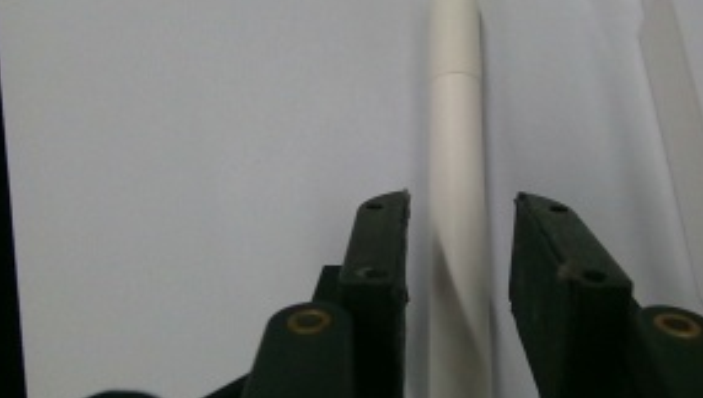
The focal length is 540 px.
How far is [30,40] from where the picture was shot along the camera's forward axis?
0.522 ft

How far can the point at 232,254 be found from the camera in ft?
0.43

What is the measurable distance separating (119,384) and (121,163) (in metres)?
0.05

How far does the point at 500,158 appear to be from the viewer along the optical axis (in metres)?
0.13

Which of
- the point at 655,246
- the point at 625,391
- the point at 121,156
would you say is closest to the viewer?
the point at 625,391

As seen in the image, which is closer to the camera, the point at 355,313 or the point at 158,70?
the point at 355,313

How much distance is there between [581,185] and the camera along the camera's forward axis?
0.12 metres

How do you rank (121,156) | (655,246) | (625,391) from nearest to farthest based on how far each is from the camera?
(625,391) → (655,246) → (121,156)

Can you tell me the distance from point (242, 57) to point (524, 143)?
0.08m

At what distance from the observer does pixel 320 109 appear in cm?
13.9

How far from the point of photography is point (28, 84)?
0.508ft

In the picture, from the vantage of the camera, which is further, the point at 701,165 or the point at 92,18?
the point at 92,18

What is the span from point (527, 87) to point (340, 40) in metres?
0.05

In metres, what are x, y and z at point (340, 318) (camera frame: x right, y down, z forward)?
(-0.001, 0.015, 0.069)

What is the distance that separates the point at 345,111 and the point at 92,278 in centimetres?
7.4

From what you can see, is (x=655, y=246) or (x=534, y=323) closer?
(x=534, y=323)

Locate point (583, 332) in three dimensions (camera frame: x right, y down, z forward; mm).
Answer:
(31, 18, 68)

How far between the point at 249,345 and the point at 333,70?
0.07 m

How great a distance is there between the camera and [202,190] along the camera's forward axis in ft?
0.45

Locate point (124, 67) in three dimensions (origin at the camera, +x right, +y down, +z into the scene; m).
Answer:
(-0.061, -0.036, 0.152)

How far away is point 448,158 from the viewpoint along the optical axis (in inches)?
4.73

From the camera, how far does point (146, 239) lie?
136 millimetres

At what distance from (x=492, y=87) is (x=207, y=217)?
0.08m
